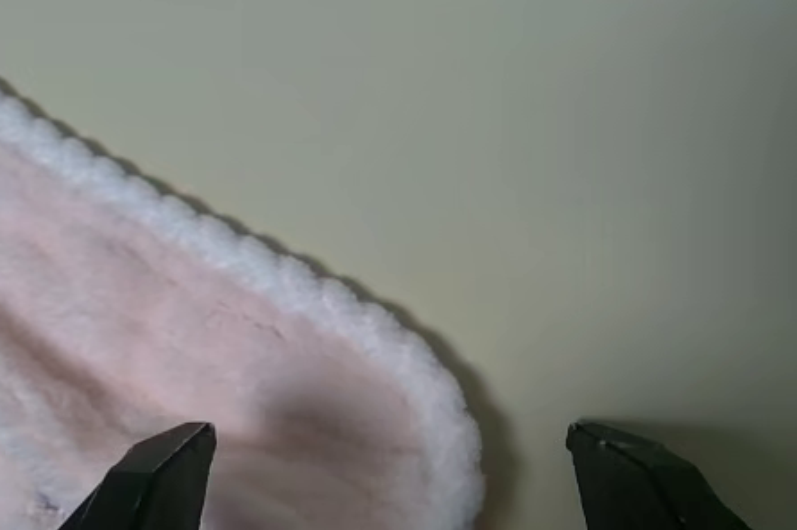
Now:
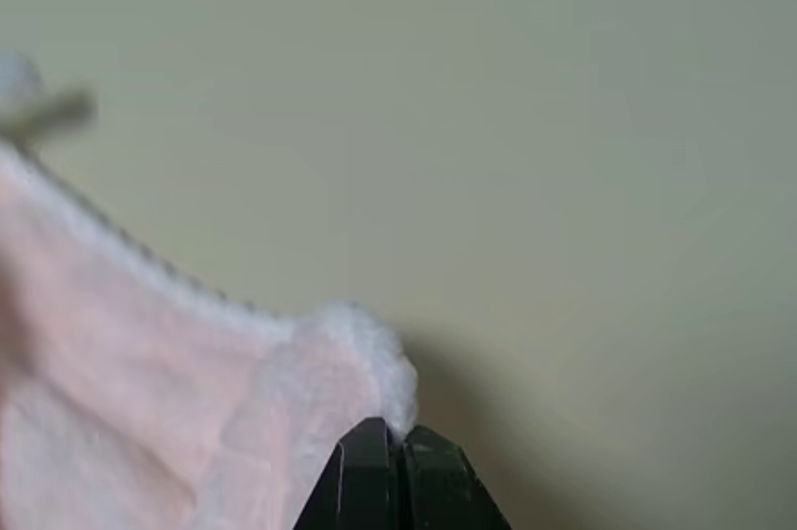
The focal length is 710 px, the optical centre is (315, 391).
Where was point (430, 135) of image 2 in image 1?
out of view
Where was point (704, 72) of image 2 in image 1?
out of view
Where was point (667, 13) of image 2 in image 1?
out of view
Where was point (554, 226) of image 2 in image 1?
out of view
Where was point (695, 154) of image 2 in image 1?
out of view
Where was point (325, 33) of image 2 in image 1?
out of view
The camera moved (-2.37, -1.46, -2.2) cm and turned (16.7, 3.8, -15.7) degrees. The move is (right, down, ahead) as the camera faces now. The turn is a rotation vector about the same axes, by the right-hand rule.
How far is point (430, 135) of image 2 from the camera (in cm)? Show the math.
Match in image 1: out of view, so can't triangulate
Estimated depth ≈ 20.0 cm
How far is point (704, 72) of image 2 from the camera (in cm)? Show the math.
Match in image 1: out of view, so can't triangulate
Estimated depth ≈ 18.5 cm
